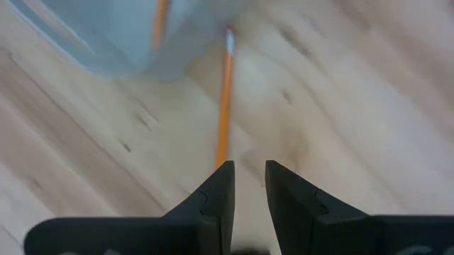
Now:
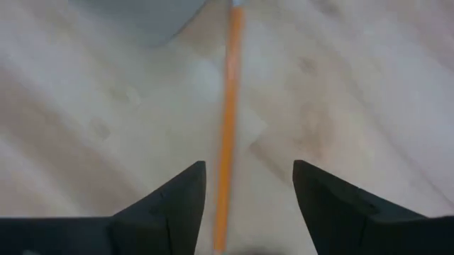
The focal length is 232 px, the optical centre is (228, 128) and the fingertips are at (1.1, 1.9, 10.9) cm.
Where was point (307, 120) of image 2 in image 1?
[288, 139]
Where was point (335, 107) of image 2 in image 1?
[310, 128]
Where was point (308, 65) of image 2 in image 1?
[288, 95]
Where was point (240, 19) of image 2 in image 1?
[232, 64]
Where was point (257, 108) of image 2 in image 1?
[247, 129]
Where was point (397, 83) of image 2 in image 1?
[362, 110]
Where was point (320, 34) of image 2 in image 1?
[298, 70]
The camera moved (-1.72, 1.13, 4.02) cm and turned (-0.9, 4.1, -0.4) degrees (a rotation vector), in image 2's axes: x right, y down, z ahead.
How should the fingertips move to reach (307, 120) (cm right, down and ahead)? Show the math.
Same point in image 1: (288, 139)
Lens distortion: small
With the camera's turn undone = (288, 139) rotated by (0.9, -4.1, 0.4) degrees = (270, 136)
Disparity in x = 270 − 307 = -37 px
Pixels from centre = 270 − 228 = 42 px
Depth = (focal length × move right − pixels from centre × move ahead) / disparity = (232 × (-1.72) − 42 × 4.02) / (-37) = (-399.04 − 168.84) / (-37) = -567.88 / (-37) = 15.3 cm
Right of the camera = (x − centre x) × depth / focal length = (307 − 228) × 15.3 / 232 = 5.2 cm
Down from the camera = (y − centre y) × depth / focal length = (120 − 128) × 15.3 / 232 = -0.5 cm
From the fingertips = (right, down, depth) − fingertips = (5.2, -0.5, 15.3) − (1.1, 1.9, 10.9) = (4.1, -2.4, 4.4) cm
Between the fingers? no
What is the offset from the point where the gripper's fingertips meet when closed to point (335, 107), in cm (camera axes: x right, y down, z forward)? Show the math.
Same point in image 1: (310, 128)
Lens distortion: small
With the camera's turn undone = (310, 128) rotated by (0.9, -4.1, 0.4) degrees = (292, 125)
Disparity in x = 292 − 335 = -43 px
Pixels from centre = 292 − 228 = 64 px
Depth = (focal length × move right − pixels from centre × move ahead) / disparity = (232 × (-1.72) − 64 × 4.02) / (-43) = (-399.04 − 257.28) / (-43) = -656.32 / (-43) = 15.3 cm
Right of the camera = (x − centre x) × depth / focal length = (335 − 228) × 15.3 / 232 = 7.1 cm
Down from the camera = (y − centre y) × depth / focal length = (107 − 128) × 15.3 / 232 = -1.4 cm
From the fingertips = (right, down, depth) − fingertips = (7.1, -1.4, 15.3) − (1.1, 1.9, 10.9) = (6.0, -3.3, 4.4) cm
Between the fingers? no
